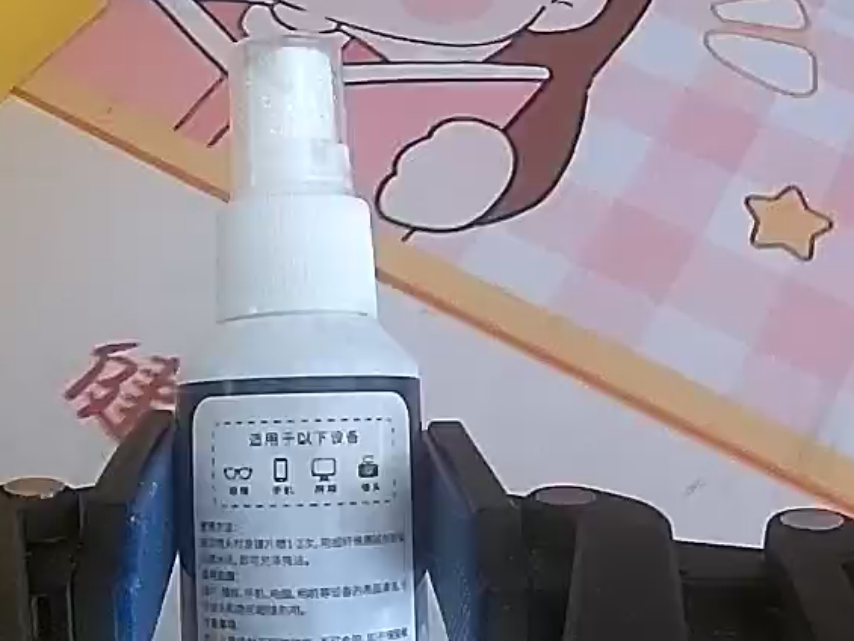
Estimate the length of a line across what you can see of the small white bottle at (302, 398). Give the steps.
Real size ≈ 2.9 cm
Opposite edges: (178, 401), (417, 396)
Size in pixels = √((417 − 178)² + (401 − 396)²) = 239 px
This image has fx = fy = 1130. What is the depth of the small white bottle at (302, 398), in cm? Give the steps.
Depth = focal length × real size / size in pixels = 1130 × 2.9 / 239 = 13.7 cm
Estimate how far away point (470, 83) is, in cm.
34.3
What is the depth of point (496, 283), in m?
0.29
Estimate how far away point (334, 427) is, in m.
0.13
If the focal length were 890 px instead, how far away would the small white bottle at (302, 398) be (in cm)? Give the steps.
Depth = focal length × real size / size in pixels = 890 × 2.9 / 239 = 10.8 cm
